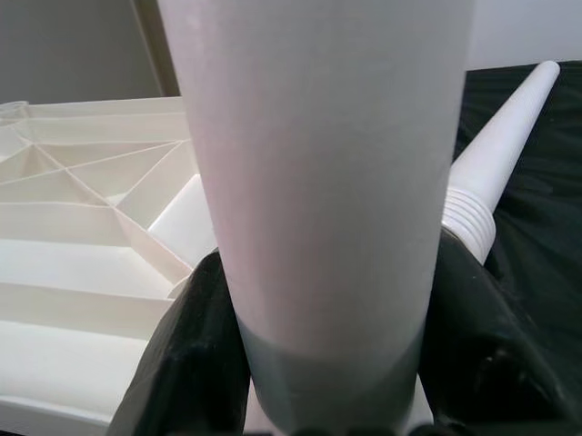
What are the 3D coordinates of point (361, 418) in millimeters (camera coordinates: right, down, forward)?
(12, 37, 65)

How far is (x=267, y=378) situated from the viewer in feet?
0.213

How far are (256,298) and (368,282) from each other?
0.055ft

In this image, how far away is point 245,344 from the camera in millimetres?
64

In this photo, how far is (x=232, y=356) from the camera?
60 mm

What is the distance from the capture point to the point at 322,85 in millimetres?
45

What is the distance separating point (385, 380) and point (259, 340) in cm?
2.2

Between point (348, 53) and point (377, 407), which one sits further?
point (377, 407)

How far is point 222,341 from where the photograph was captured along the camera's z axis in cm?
5.8

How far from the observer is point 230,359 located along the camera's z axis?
60 mm

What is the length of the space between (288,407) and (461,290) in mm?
37

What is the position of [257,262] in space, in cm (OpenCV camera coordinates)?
(-0.5, 0.7, 5.3)

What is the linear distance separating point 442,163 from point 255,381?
2.00 inches

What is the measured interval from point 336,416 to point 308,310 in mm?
25

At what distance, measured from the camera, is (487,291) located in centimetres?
5.7

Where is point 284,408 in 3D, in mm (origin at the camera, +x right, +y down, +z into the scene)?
(-1, 36, 67)

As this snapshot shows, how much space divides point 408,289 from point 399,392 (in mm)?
23

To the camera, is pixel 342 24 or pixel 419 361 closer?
pixel 342 24

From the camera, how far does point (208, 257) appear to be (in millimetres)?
73

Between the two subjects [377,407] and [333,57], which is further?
[377,407]

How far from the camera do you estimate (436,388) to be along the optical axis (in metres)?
0.060
